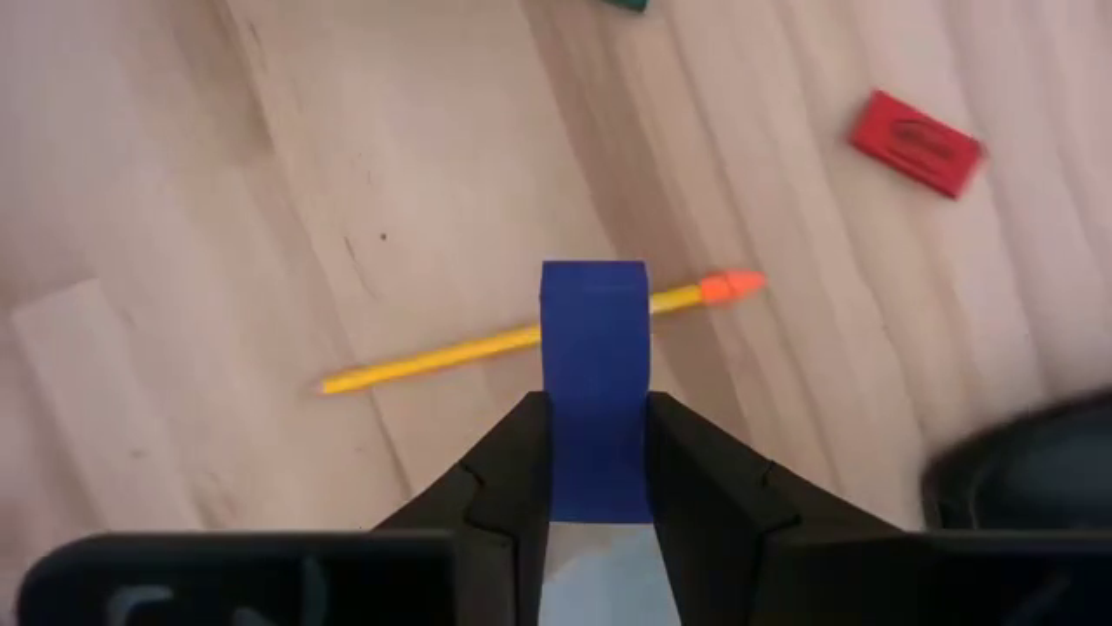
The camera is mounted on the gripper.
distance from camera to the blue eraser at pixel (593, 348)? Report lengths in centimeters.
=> 10.2 centimeters.
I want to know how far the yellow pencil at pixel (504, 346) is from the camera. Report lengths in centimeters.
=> 22.5 centimeters.
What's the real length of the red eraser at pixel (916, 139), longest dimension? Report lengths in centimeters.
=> 4.9 centimeters.
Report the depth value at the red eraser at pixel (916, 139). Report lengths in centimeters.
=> 20.6 centimeters.
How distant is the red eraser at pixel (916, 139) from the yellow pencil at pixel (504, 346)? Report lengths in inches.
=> 6.8 inches.
